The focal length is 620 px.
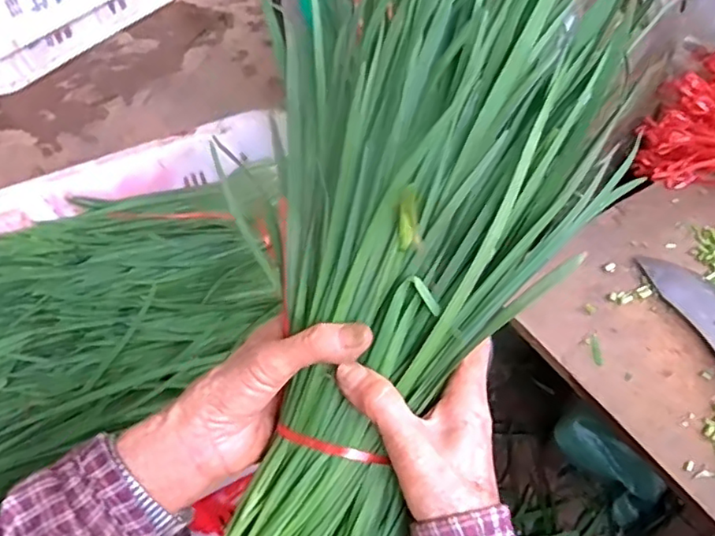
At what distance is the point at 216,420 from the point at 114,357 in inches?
13.47

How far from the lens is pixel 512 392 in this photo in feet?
3.06

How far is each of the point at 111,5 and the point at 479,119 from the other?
5.706 feet

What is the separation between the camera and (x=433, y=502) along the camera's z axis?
0.29 metres

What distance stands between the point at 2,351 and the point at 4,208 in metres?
0.20

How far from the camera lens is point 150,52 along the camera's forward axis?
1.75m

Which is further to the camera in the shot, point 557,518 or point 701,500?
point 557,518

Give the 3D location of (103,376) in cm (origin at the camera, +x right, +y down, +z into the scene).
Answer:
(-24.7, 11.1, 62.1)

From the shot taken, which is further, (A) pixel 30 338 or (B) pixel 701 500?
(A) pixel 30 338

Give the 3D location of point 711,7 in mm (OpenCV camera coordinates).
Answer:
(448, -323, 785)

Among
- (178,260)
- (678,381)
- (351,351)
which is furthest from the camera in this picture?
(178,260)

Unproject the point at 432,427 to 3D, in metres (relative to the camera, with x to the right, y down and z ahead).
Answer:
(0.040, 0.085, 0.316)

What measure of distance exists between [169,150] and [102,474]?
1.939 ft

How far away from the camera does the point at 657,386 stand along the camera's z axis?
52.2cm

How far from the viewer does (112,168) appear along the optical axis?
32.24 inches

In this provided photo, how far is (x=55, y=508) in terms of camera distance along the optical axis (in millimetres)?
314

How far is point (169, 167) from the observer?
844mm

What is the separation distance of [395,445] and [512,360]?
2.279 ft

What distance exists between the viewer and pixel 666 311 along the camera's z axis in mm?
571

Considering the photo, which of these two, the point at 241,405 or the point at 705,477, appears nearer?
the point at 241,405

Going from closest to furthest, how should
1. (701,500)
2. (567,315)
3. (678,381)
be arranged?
(701,500), (678,381), (567,315)

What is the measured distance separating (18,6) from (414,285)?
1.62m

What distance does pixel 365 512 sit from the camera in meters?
0.33
